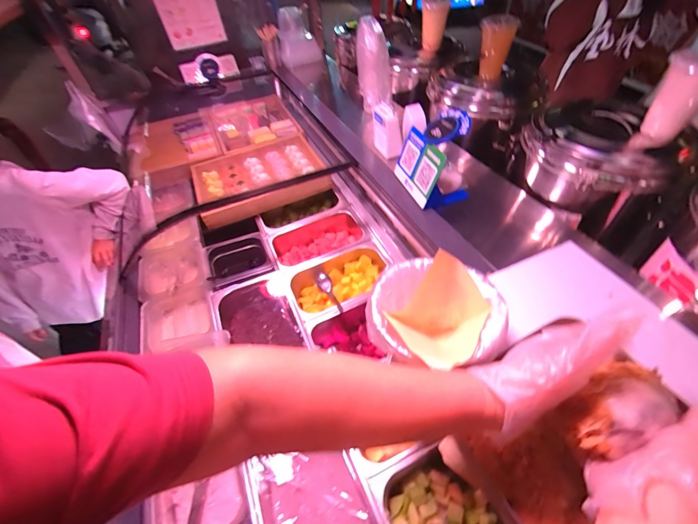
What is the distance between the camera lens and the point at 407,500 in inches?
21.42

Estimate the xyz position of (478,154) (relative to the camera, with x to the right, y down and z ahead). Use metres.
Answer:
(0.408, -0.340, 1.018)

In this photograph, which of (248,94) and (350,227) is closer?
(350,227)

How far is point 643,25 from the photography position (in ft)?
4.67

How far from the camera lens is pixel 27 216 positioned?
76.4cm

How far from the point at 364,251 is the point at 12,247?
0.86 m

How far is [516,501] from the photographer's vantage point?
13.82 inches

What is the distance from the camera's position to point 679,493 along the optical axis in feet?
0.69

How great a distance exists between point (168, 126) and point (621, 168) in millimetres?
1421

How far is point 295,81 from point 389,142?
91.0 centimetres

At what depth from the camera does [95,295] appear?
0.96m

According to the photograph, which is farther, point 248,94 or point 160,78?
point 248,94

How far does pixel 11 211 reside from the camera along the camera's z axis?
74.7 centimetres

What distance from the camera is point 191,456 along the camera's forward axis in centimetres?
23.1

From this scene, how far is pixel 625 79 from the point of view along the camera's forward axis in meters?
1.64

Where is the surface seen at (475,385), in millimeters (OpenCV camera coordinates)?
(119, 116, 304)

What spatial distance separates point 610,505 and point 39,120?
5.383 ft

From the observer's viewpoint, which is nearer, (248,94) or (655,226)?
(655,226)

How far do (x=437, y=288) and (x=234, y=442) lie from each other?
0.924 ft

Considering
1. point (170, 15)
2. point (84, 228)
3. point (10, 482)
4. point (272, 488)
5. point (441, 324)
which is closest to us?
point (10, 482)

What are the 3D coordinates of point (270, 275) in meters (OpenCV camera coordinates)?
(-0.199, 0.033, 0.829)

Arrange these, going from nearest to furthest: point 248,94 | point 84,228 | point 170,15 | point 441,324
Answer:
1. point 441,324
2. point 84,228
3. point 170,15
4. point 248,94

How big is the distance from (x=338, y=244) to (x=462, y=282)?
595mm
